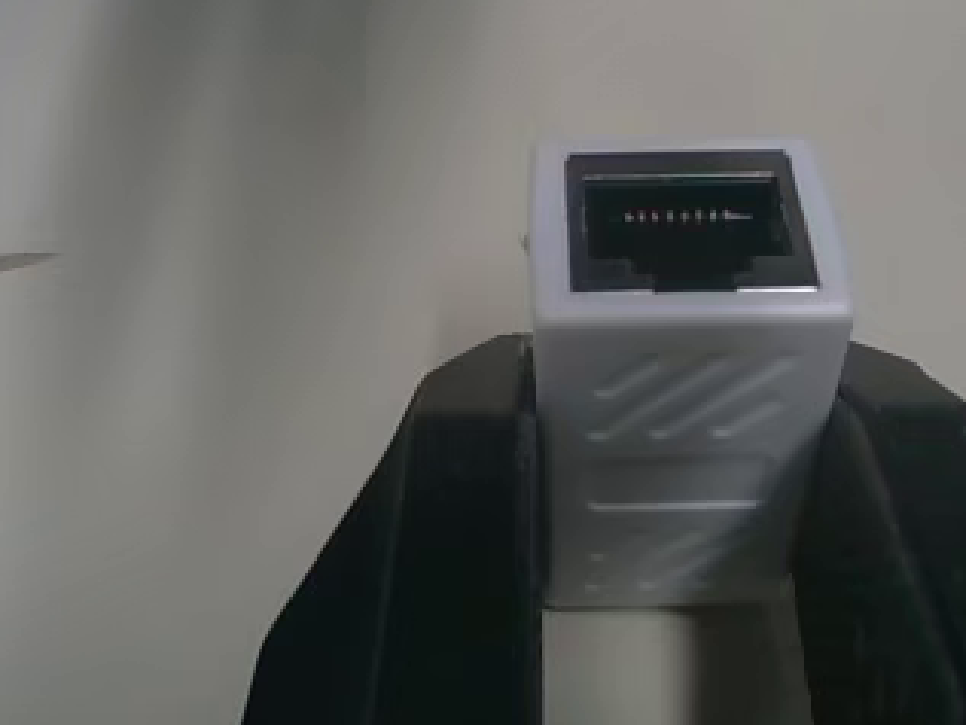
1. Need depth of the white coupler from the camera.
I'd say 0.077 metres.
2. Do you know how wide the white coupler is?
I'd put it at 0.020 metres.
